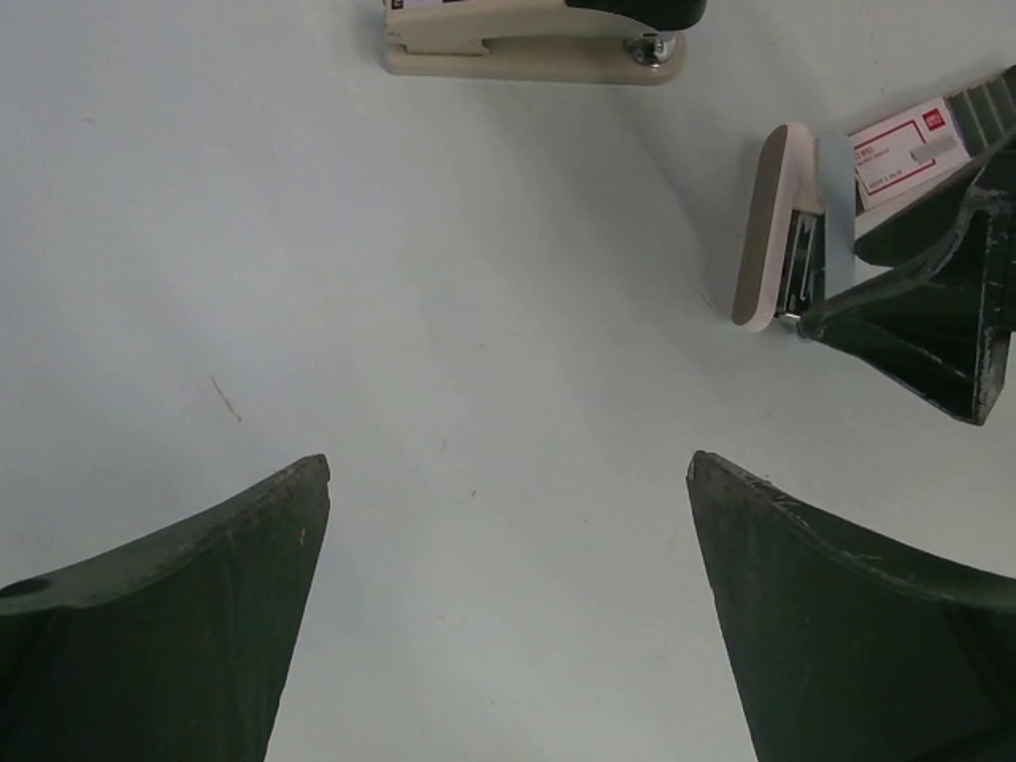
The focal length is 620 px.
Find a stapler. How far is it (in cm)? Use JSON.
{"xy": [551, 40], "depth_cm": 30.5}
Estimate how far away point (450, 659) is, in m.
0.29
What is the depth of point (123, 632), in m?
0.07
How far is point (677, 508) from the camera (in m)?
0.31
